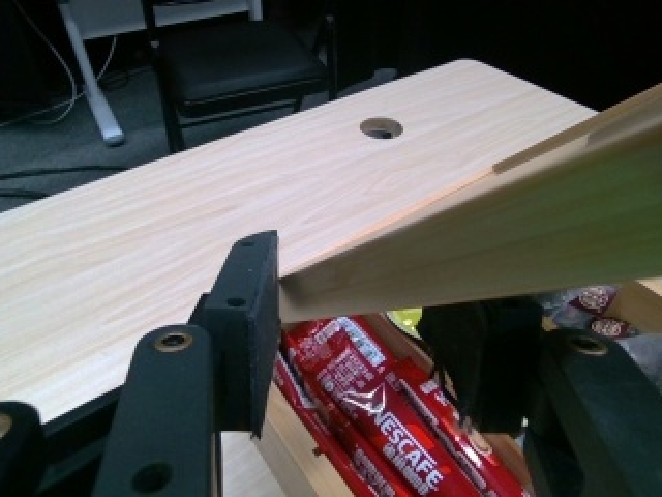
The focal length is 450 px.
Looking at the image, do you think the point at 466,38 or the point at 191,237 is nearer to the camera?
the point at 191,237

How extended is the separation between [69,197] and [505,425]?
1.448 feet

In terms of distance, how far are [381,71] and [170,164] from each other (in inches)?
64.08

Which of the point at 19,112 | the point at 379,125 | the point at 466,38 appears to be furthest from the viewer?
the point at 19,112

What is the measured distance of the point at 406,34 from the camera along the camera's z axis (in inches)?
65.35

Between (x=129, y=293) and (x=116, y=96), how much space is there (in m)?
1.828

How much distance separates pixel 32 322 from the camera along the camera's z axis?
0.314 meters

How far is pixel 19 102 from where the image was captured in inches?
59.38

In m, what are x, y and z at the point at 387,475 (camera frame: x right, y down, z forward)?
(0.023, 0.093, 0.183)

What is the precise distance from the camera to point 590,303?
0.901 ft

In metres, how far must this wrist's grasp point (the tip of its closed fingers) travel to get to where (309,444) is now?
0.107

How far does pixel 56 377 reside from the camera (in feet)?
0.931

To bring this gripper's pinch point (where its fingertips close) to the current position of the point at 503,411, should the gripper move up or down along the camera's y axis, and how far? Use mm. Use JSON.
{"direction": "down", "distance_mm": 21}

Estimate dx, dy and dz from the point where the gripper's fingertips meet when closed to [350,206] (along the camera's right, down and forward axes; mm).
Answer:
(12, -47, 305)

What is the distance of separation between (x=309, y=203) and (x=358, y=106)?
0.662 feet

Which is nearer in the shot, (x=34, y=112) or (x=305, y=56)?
(x=305, y=56)

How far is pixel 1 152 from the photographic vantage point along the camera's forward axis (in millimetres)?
1535

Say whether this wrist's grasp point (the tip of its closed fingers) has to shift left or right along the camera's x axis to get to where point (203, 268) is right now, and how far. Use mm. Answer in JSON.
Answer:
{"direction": "left", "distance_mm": 108}

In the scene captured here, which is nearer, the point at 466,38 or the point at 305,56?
the point at 305,56

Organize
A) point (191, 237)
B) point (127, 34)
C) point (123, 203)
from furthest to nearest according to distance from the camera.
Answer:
1. point (127, 34)
2. point (123, 203)
3. point (191, 237)

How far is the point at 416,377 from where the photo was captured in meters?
0.209

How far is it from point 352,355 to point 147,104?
6.176 ft

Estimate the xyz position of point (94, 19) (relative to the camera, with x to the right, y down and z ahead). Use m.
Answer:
(-0.887, -0.856, 1.641)

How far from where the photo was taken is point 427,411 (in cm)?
19.8

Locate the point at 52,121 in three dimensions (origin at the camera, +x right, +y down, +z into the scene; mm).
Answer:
(-1074, -491, 1688)

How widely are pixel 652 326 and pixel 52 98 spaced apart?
209.2 centimetres

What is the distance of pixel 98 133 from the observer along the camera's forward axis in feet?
5.401
